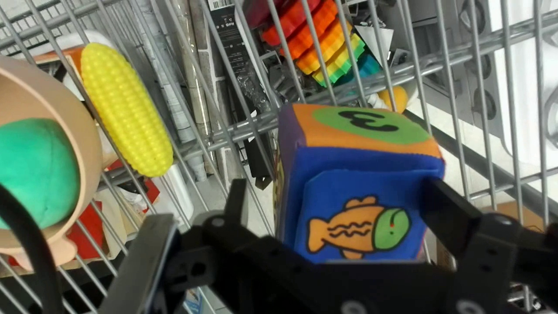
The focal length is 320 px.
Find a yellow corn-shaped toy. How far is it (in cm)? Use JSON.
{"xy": [113, 84], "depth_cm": 19.2}
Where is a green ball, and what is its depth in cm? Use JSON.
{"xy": [39, 170], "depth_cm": 17.8}
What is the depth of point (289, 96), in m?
0.671
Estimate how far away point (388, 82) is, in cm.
21.4
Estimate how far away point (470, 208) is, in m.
0.128
